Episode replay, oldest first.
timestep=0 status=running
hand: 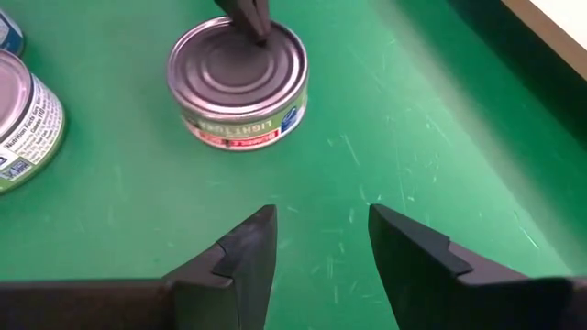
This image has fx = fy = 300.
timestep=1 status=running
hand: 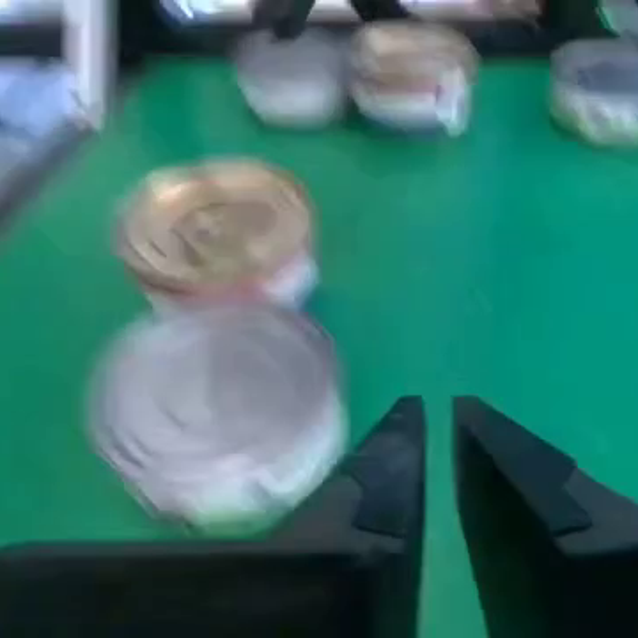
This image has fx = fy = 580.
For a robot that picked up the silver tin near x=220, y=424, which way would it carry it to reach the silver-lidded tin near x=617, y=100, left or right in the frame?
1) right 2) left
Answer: 1
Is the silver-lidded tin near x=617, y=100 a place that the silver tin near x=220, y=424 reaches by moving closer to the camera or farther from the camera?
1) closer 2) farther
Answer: 2
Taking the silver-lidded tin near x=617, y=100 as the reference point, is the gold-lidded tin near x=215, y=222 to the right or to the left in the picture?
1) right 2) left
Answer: 2
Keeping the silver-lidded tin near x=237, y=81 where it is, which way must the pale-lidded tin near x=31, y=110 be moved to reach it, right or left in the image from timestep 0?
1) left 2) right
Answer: 2
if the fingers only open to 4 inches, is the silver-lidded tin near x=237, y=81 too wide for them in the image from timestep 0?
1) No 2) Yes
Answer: 1
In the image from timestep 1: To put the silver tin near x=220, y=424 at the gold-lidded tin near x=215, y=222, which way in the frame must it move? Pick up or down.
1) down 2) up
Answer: 2
